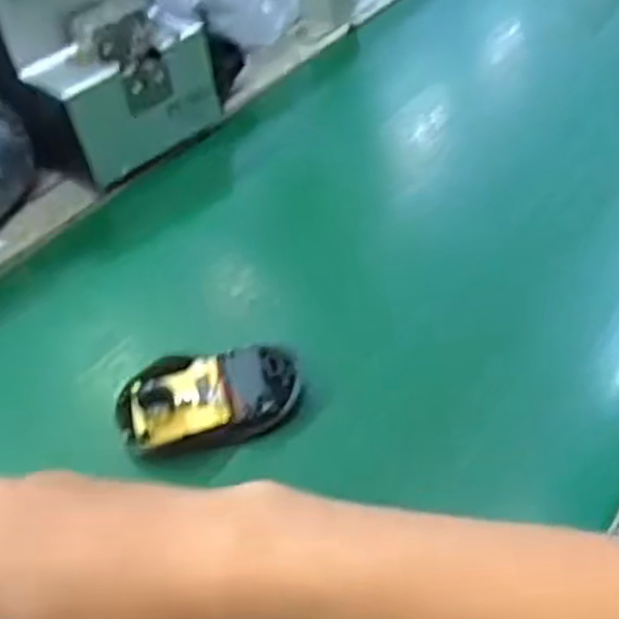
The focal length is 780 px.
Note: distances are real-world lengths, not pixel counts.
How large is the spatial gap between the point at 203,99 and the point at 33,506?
16.35 inches

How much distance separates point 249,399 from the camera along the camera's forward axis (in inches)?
15.67

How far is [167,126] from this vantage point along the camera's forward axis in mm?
595

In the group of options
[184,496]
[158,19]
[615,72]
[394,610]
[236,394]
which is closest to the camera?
[394,610]

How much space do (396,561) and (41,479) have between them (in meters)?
0.125

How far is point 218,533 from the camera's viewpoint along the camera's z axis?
254mm

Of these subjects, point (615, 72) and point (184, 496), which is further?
point (615, 72)

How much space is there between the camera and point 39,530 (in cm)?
25.8

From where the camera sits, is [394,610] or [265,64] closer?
[394,610]

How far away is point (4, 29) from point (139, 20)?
91 millimetres

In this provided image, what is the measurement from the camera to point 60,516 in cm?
26.3

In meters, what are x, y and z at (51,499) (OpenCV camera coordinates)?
(-0.087, 0.064, 0.267)

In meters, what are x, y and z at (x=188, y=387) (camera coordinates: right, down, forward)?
(-0.064, 0.041, 0.414)

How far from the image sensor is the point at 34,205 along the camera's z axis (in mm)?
583

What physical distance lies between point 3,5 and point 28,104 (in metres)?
0.112

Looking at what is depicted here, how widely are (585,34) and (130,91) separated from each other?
0.613 metres

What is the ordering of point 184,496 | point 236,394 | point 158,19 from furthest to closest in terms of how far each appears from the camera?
point 158,19 → point 236,394 → point 184,496

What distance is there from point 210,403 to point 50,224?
0.221m

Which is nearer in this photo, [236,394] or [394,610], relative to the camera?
[394,610]

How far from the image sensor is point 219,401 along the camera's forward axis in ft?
1.328

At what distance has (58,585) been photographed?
24.9 centimetres

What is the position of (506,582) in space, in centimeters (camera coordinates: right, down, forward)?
(6.1, 8.4, 23.8)

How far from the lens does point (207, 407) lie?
0.403 metres
